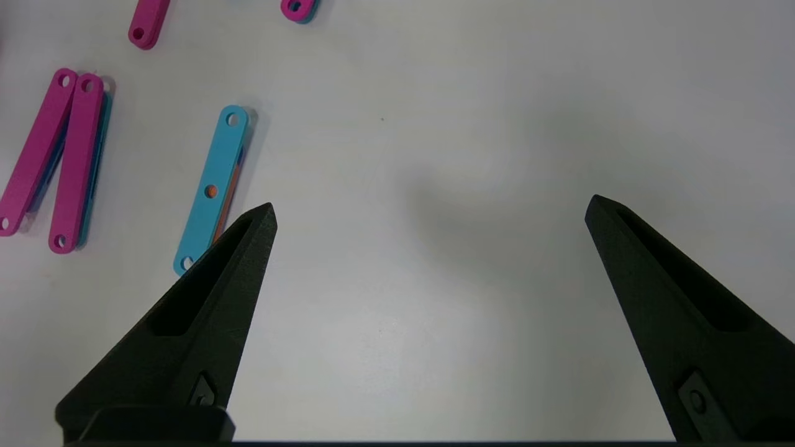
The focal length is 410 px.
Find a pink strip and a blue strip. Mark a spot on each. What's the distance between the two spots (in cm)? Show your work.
Pink strip: pixel (87, 103), depth ~ 28.3 cm
Blue strip: pixel (230, 134), depth ~ 26.7 cm
Offset in the image plane ~ 11.2 cm
Depth offset = 28.3 - 26.7 = 1.6 cm
Straight-line distance = sqrt(offset in the image plane**2 + depth offset**2) = sqrt(11.2**2 + 1.6**2) = 11.3 cm
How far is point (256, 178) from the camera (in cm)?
27.5
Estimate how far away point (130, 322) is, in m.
0.28
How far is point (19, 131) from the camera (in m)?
0.30
